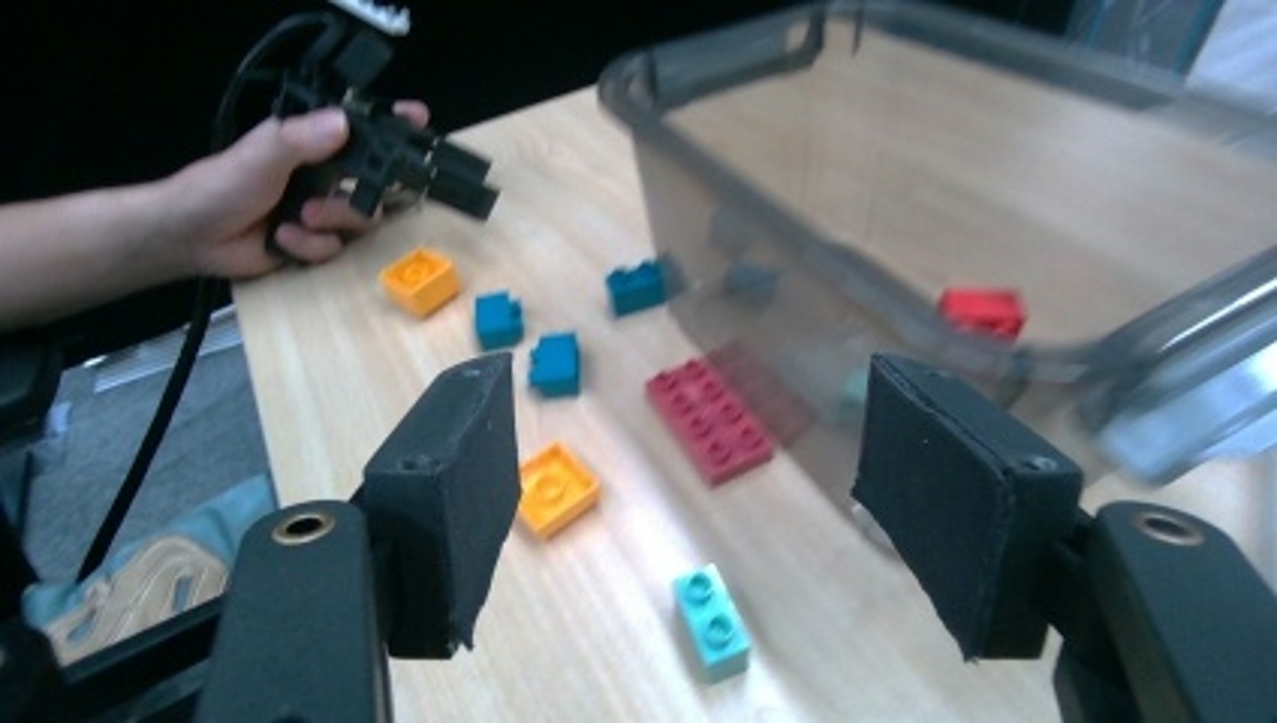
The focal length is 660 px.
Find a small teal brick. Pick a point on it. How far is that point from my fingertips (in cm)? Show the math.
Where the fingertips would meet: pixel (687, 411), depth ≈ 11.2 cm
Small teal brick: pixel (706, 610), depth ≈ 22.0 cm
Ahead = object depth - fingertip depth = 22.0 - 11.2 = 10.8 cm
Right of the fingertips ≈ 1.5 cm
Down from the fingertips ≈ 7.5 cm
Distance = sqrt(ahead^2 + right^2 + down^2) = sqrt(10.8^2 + 1.5^2 + 7.5^2) = 13.2 cm
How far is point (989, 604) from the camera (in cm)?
7.4
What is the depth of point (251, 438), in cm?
122.1
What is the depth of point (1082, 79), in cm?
24.8
